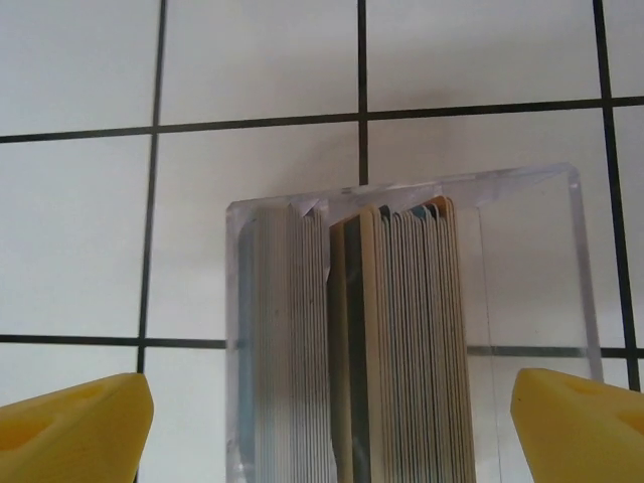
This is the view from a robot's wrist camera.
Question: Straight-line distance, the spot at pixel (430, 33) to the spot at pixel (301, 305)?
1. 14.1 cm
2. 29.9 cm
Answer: 1.

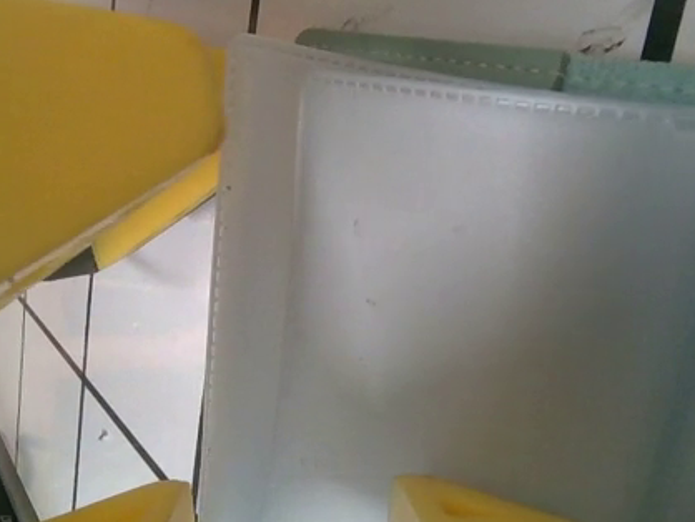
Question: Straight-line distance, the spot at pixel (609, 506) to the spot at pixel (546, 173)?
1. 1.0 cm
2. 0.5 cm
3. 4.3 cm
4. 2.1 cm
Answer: 3.

